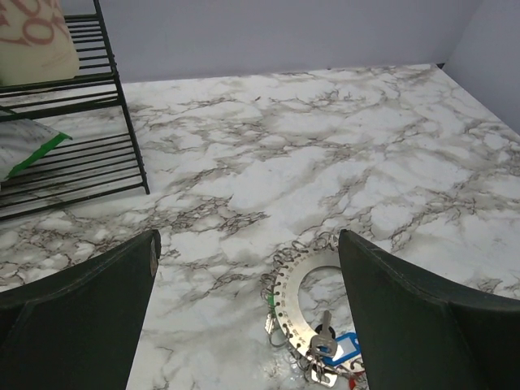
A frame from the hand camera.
Would you say the silver key at (323, 345) is left or right of the gripper?
Answer: Right
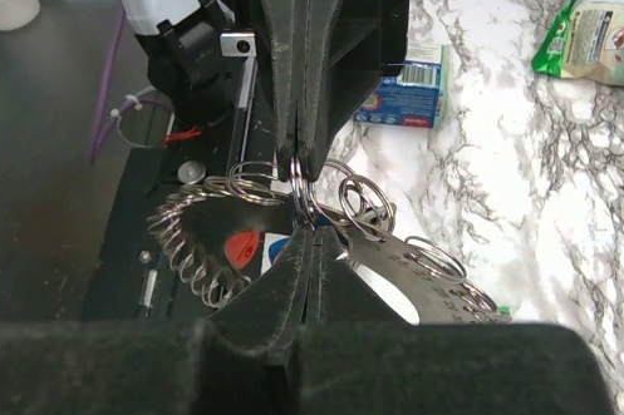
Would you say the small blue box at (409, 100) is left or right of the gripper?
Answer: Right
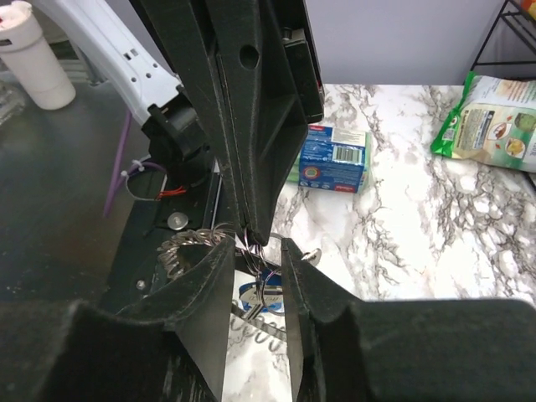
Would you say the small blue box at (333, 157) is left or right of the gripper?
Answer: Right
